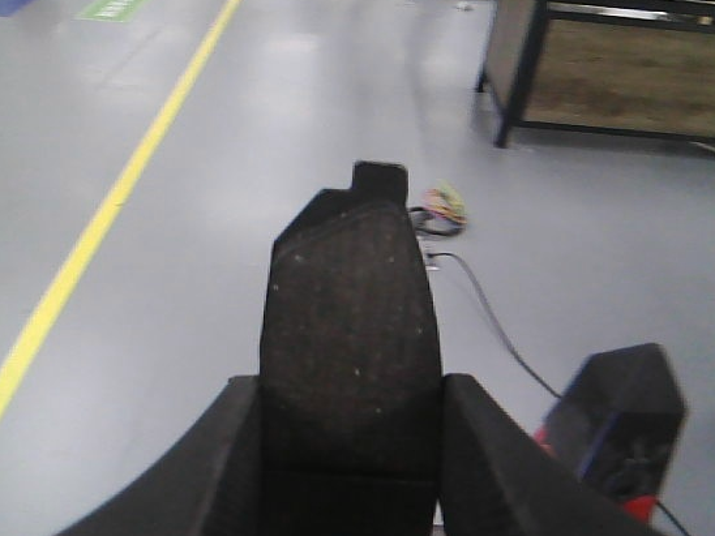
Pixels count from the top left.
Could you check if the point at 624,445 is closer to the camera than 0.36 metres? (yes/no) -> no
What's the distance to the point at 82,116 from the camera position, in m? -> Approximately 2.493 metres.
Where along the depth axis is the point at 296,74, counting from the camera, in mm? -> It's roughly 3068 millimetres from the lens.
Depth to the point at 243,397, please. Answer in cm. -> It's 11.3 centimetres away.
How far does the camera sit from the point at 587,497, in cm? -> Estimated at 8.1 centimetres.
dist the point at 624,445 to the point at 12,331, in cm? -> Close to 138.0 centimetres.
